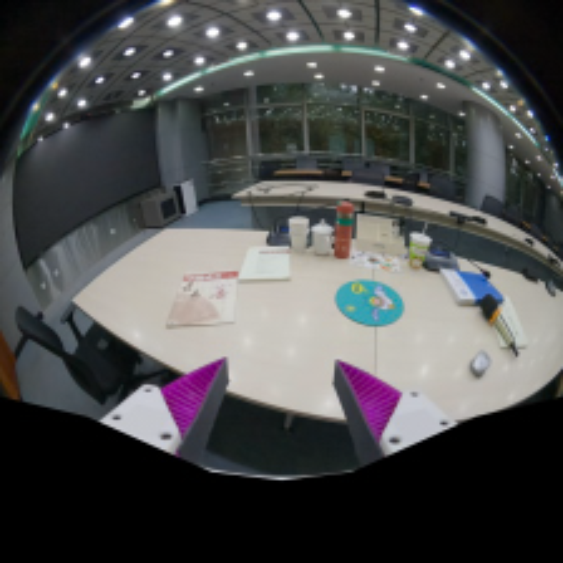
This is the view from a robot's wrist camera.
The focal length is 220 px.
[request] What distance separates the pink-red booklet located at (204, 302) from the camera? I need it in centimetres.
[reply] 67.1cm
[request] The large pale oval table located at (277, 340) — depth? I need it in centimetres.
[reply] 53.8cm
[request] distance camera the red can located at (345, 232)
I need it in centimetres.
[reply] 81.0cm
